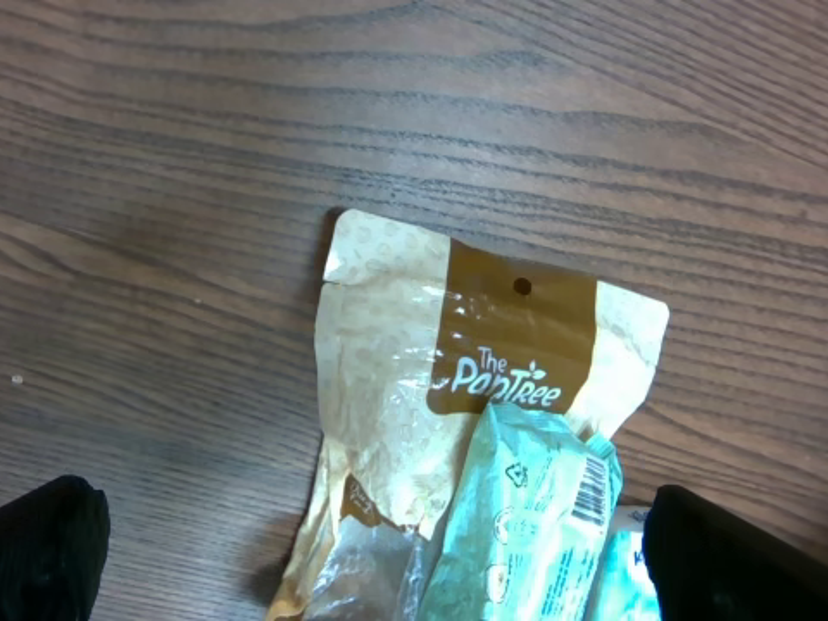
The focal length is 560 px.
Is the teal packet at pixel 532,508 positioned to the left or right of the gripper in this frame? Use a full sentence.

The lateral correction needed for the teal packet at pixel 532,508 is to the right.

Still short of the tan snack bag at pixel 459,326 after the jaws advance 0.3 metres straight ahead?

no

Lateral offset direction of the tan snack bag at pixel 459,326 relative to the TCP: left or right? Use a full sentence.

To grasp the tan snack bag at pixel 459,326, the jaws have to slide right.

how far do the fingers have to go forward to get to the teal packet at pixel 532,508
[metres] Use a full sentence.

The gripper's remaining advance to be level with the teal packet at pixel 532,508 is 0.078 metres.

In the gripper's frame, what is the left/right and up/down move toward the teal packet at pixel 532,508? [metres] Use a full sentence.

To center the teal packet at pixel 532,508 on the tool axis, the gripper moves 0.058 metres to the right and 0.079 metres down.

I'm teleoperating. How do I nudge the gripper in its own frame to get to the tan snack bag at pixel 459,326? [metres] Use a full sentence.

In the end effector's own frame, reaching the tan snack bag at pixel 459,326 takes a move of 0.032 metres to the right, 0.021 metres down and 0.107 metres forward.

